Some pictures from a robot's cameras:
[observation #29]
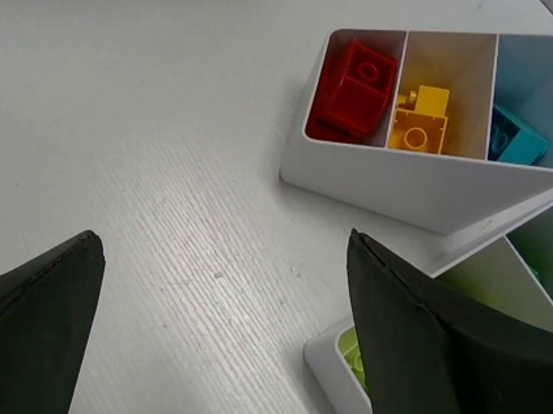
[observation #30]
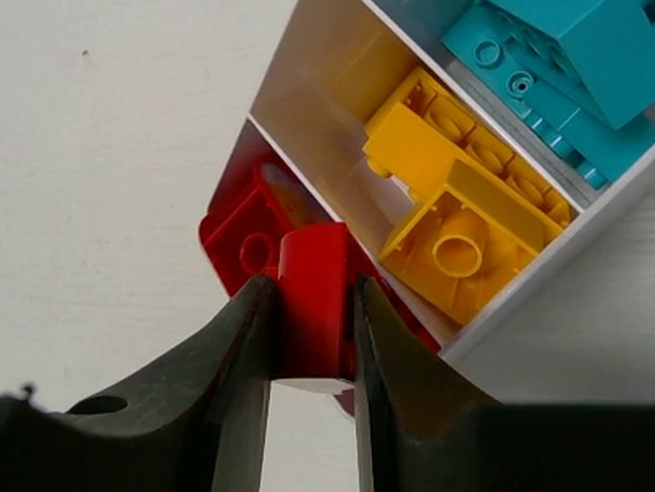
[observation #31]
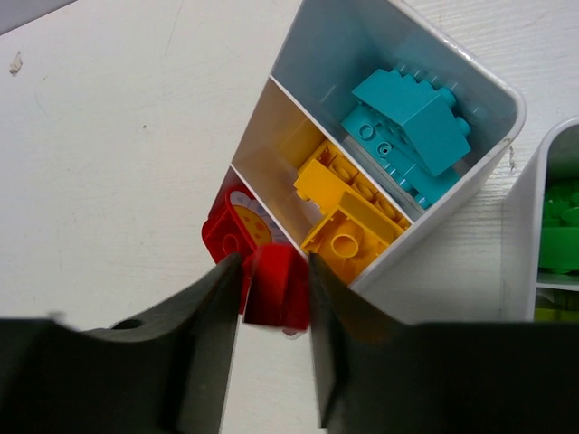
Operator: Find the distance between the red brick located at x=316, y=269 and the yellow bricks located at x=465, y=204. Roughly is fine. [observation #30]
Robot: 4 centimeters
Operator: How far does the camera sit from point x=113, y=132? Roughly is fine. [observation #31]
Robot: 38 centimeters
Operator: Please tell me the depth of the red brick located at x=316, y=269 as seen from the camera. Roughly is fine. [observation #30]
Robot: 15 centimeters
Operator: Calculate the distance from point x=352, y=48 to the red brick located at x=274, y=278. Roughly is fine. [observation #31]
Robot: 12 centimeters
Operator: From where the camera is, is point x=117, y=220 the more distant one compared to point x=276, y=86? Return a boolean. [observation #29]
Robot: false
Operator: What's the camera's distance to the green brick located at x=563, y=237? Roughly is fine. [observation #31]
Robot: 14 centimeters
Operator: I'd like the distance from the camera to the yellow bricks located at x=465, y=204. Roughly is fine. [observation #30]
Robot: 16 centimeters
